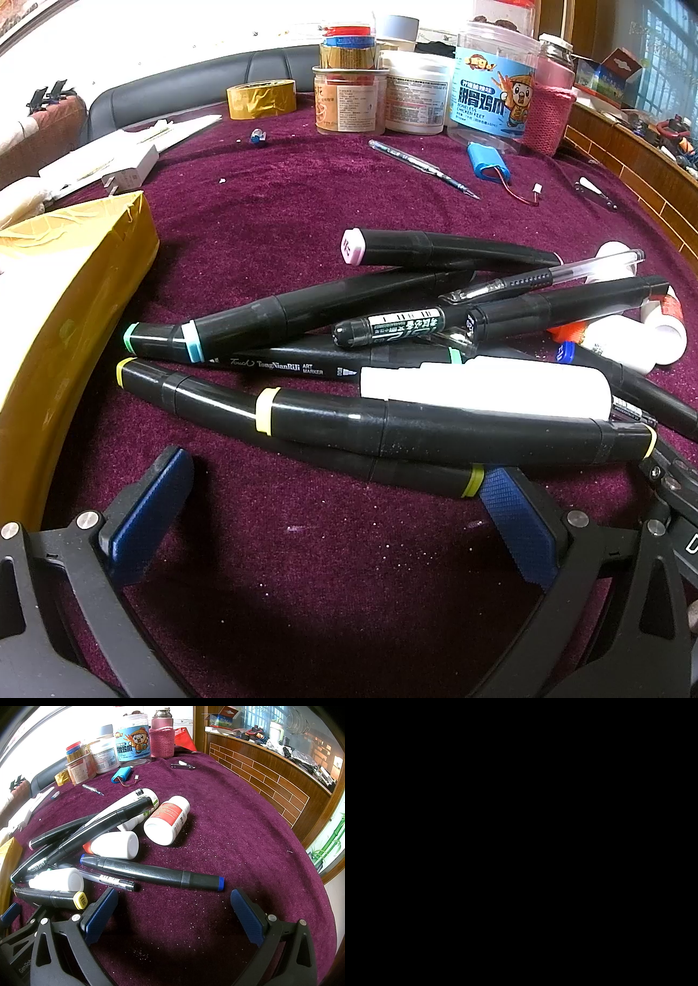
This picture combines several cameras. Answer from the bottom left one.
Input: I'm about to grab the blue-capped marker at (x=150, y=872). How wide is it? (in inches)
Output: ~0.6 inches.
